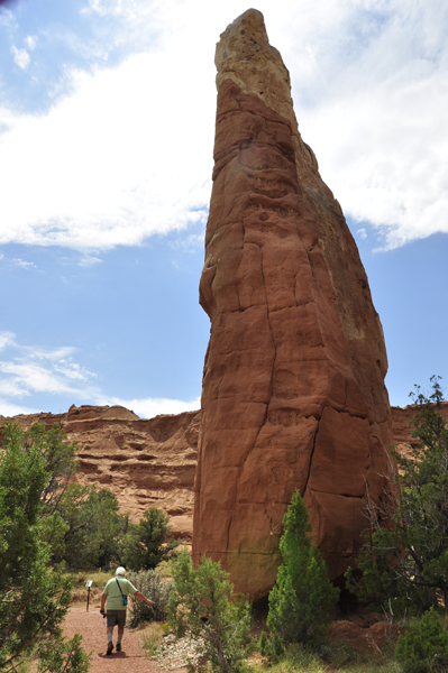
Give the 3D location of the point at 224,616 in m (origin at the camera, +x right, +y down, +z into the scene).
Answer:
(0.00, 3.58, 5.70)

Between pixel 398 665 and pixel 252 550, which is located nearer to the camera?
pixel 398 665

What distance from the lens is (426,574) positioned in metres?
6.96

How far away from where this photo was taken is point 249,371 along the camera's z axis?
9.30 m

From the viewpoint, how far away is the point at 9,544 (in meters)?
4.11

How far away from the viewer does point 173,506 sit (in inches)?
1184

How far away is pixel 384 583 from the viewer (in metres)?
7.56

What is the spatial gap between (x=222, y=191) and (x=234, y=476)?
7.11 metres

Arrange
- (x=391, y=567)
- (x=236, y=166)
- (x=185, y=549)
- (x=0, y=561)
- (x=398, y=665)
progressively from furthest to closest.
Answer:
(x=236, y=166)
(x=391, y=567)
(x=185, y=549)
(x=398, y=665)
(x=0, y=561)

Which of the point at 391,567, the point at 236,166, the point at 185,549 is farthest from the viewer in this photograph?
the point at 236,166

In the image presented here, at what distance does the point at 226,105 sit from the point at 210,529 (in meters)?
10.9

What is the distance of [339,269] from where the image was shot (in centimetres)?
1155

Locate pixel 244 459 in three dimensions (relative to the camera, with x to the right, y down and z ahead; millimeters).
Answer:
(394, 2394, 8680)

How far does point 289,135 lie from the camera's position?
40.8 feet

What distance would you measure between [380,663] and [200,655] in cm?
261

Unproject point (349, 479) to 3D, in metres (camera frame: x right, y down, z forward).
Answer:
(2.44, 2.78, 8.66)

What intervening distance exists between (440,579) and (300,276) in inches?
240

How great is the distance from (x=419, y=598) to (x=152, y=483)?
28584 millimetres

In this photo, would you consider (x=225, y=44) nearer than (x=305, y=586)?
No

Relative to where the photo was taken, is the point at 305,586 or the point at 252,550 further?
the point at 252,550

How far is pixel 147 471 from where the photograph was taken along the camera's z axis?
1368 inches

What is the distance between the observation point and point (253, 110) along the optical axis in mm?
12172

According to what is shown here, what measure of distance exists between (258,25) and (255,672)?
16.1 metres
